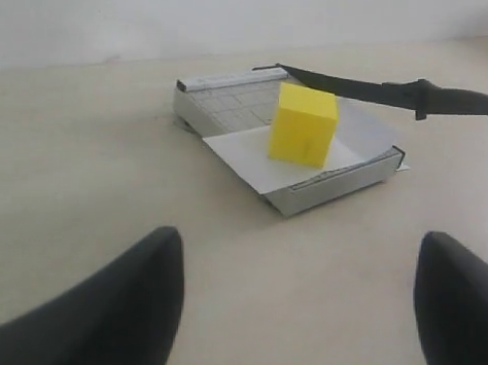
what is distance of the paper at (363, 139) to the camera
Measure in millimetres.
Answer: 587 mm.
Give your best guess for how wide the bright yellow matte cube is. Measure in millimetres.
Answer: 63 mm.
